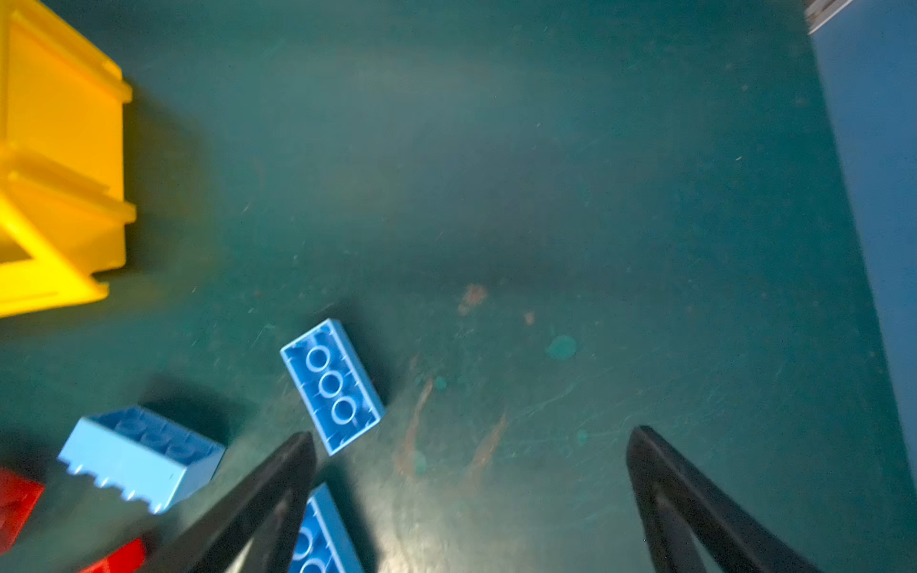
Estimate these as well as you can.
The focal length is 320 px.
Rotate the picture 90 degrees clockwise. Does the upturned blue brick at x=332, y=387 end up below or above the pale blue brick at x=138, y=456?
Below
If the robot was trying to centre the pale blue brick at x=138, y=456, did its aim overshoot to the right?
Yes
